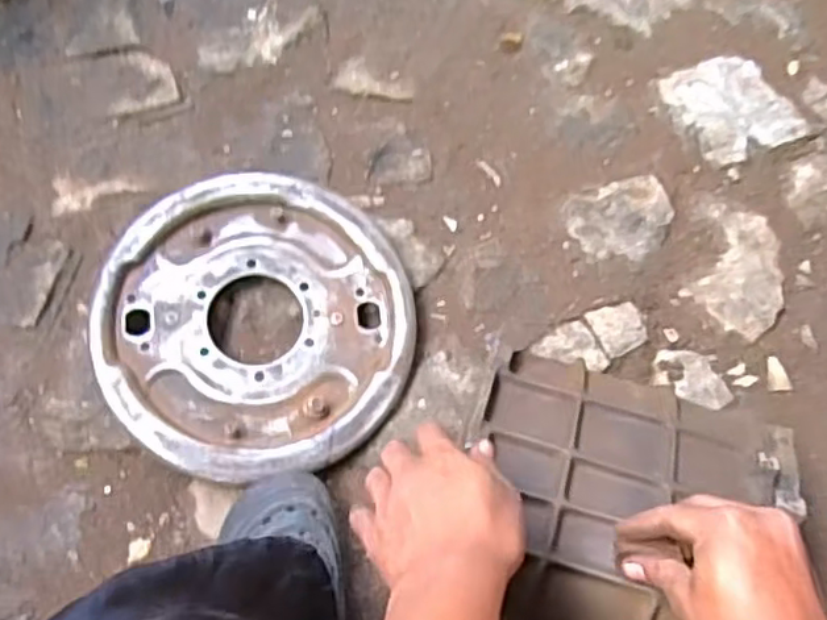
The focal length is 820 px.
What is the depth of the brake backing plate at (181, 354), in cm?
80.3
